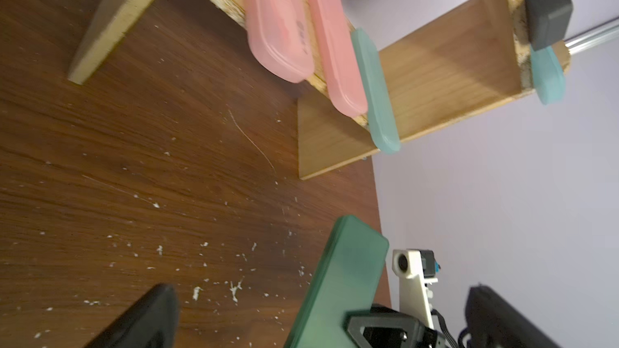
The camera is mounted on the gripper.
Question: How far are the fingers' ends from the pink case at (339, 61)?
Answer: About 29.1 cm.

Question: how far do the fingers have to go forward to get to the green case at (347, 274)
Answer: About 14.7 cm.

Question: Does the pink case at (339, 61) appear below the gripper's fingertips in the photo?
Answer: No.

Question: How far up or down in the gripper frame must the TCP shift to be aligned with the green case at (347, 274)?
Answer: Down: 18.0 cm.

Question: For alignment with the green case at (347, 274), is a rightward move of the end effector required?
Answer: Yes.

